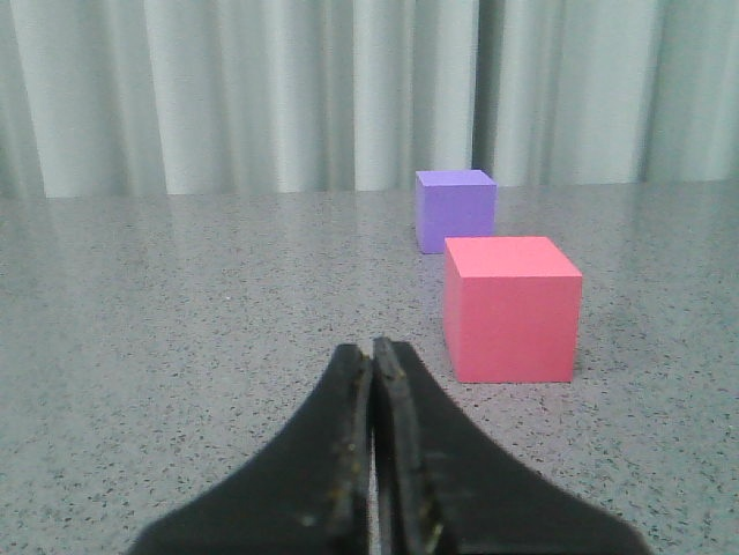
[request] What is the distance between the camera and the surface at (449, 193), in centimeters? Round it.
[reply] Approximately 46 centimeters.
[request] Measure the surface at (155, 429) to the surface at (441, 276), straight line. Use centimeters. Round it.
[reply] 24 centimeters
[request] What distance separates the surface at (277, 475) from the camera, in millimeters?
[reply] 70 millimeters from the camera.
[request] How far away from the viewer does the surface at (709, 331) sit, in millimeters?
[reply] Roughly 347 millimeters from the viewpoint.
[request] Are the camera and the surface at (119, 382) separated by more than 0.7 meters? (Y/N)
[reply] N.
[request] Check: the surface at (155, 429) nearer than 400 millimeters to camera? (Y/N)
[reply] Y.
